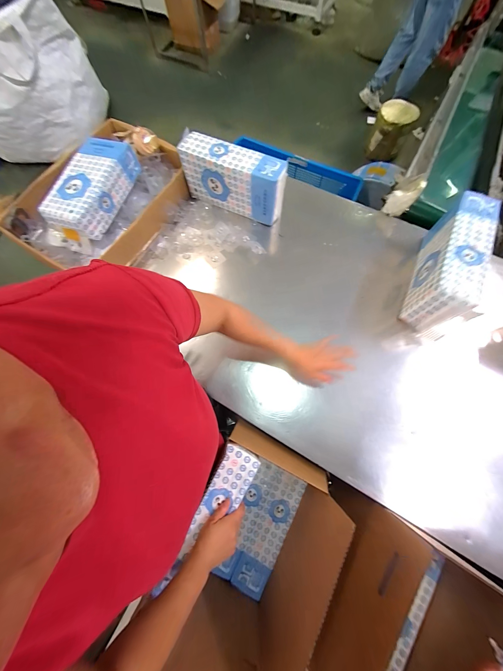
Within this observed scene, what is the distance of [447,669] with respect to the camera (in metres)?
0.455

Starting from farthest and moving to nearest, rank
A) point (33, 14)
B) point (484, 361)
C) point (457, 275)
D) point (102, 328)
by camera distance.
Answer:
point (33, 14) → point (484, 361) → point (457, 275) → point (102, 328)

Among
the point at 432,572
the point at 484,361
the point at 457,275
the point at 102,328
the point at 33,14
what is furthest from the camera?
the point at 33,14

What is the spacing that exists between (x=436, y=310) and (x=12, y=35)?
2.766 metres

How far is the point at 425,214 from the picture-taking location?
725 mm

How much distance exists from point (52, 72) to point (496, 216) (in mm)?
2686

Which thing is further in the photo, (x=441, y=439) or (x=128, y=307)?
(x=441, y=439)

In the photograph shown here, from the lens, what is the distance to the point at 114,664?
0.907ft

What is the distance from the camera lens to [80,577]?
0.186 metres

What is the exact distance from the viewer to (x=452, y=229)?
0.549 meters

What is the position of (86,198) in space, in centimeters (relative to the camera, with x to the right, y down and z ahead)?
(-47.5, -39.4, 65.8)

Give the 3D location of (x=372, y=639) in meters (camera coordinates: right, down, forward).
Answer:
(0.194, 0.487, 0.365)

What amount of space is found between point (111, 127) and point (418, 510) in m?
1.453

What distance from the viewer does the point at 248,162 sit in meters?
0.649

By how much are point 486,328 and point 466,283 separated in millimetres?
302

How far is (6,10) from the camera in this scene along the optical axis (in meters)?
1.327

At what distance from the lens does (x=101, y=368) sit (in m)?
0.197

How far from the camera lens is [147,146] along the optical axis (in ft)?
2.502

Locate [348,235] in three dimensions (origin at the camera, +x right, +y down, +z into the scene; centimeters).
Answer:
(37.0, -38.1, 86.7)

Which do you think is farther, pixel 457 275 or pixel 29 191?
pixel 29 191

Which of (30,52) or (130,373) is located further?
(30,52)

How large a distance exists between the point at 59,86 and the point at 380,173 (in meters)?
2.270

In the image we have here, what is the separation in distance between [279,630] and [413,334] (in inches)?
31.22
